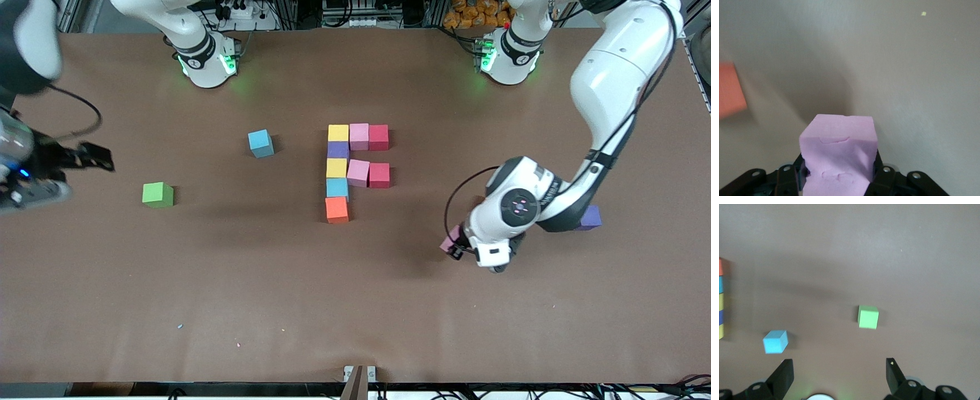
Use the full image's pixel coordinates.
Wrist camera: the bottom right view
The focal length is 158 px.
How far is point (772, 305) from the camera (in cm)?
57.2
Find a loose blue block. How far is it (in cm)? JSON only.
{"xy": [775, 341], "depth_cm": 54.5}
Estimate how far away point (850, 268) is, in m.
0.530
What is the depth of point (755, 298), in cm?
56.5
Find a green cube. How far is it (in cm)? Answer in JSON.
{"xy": [867, 316], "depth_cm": 52.0}
